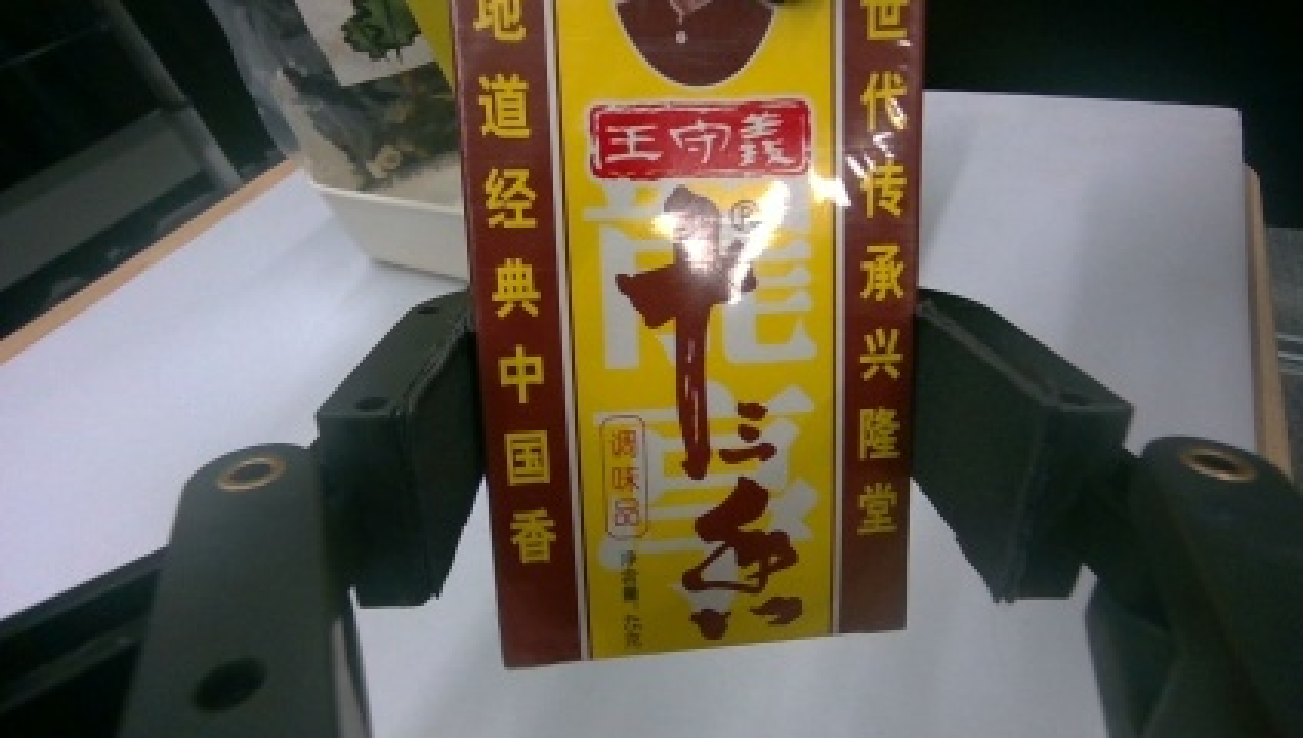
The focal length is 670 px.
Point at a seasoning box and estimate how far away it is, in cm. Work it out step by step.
Position in the image: (689, 130)
Edges: (480, 333), (911, 333)
Size in pixels = 911 - 480 = 431 px
Real size ≈ 5.6 cm
Distance = focal length × real size / size in pixels = 670 × 5.6 / 431 = 8.7 cm
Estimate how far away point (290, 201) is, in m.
0.417
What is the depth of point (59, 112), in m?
1.367
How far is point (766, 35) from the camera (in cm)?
8.4
